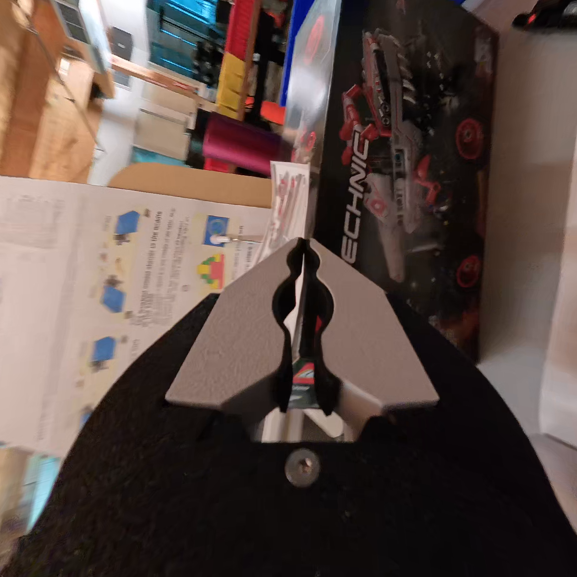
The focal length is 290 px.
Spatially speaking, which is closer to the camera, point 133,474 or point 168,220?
point 133,474

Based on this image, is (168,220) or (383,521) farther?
(168,220)

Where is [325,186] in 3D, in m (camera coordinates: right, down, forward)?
(0.021, -0.057, 0.155)

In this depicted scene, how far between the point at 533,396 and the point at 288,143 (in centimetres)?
23.8

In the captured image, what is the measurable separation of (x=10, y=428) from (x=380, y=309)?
0.421 m

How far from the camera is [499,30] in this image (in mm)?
209

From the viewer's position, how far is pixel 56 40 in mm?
4370

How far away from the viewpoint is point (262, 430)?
0.278 meters

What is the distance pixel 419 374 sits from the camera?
7.0 centimetres

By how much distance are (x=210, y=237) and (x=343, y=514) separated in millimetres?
279

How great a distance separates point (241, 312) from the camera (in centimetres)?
9.1

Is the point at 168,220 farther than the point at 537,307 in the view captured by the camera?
Yes

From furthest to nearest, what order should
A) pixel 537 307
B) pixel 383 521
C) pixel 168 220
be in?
pixel 168 220 → pixel 537 307 → pixel 383 521

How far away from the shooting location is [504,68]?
0.202 m

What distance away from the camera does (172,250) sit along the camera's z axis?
302 mm

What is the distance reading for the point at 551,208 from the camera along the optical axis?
0.166 metres

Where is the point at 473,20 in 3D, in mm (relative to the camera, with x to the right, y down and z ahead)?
(140, -203, 196)

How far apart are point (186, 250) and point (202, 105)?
2012 millimetres

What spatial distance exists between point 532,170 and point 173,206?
1.016ft

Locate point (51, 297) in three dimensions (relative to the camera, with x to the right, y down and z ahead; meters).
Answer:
(-0.252, 0.008, 0.321)

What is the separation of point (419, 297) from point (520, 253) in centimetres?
7.6

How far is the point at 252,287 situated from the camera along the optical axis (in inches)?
3.98

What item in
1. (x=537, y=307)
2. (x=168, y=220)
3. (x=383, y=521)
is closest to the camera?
(x=383, y=521)
